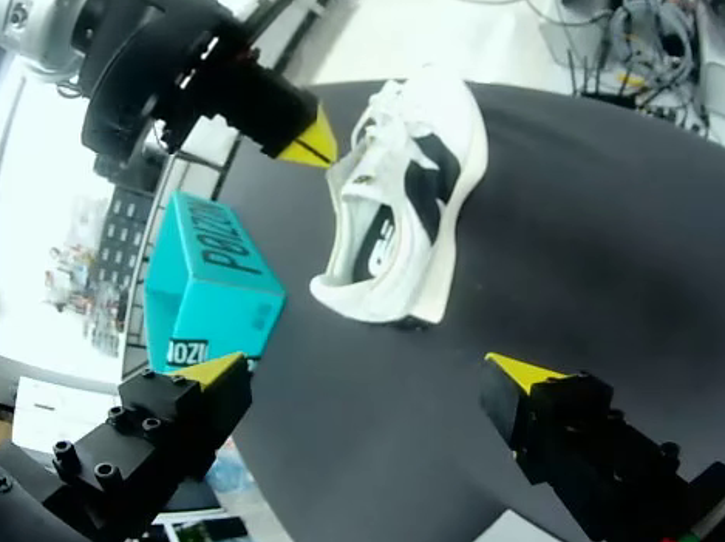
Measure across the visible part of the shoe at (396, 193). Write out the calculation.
True size ≈ 13.4 cm
Endpoints: (325, 173), (460, 212)
Apparent size = sqrt((460 - 325)^2 + (212 - 173)^2) = 141 px
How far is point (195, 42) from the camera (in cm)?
10.9
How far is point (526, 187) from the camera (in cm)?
27.6
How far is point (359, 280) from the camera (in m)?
0.32
